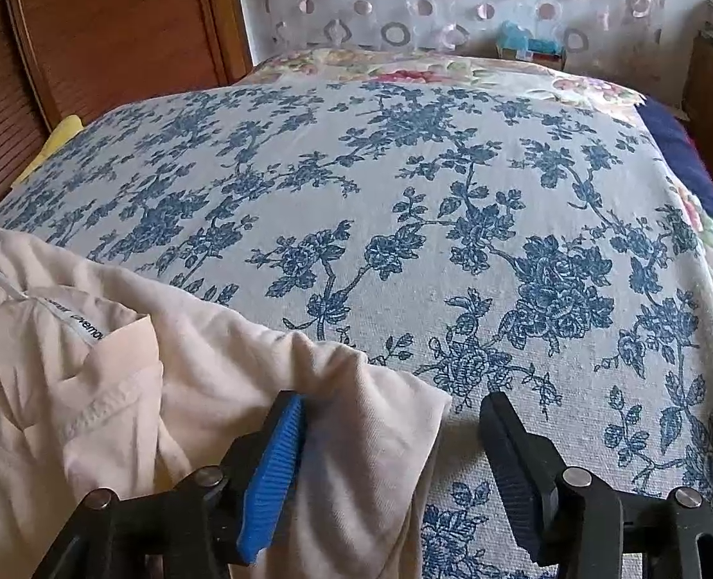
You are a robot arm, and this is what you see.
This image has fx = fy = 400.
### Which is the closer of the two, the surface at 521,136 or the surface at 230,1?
The surface at 521,136

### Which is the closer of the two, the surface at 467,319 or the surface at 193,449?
The surface at 193,449

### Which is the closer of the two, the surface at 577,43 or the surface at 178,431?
The surface at 178,431

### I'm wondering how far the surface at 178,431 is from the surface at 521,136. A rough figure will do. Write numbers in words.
Twenty-four centimetres

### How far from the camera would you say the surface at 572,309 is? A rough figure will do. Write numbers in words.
Thirteen centimetres

